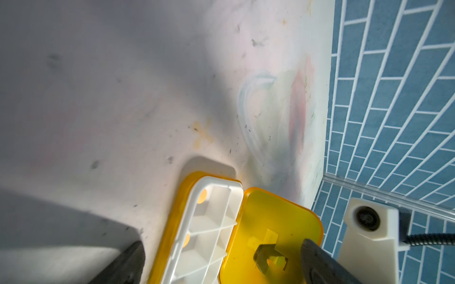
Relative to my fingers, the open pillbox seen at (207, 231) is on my left.
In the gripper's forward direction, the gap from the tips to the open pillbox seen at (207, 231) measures 1.8 centimetres.
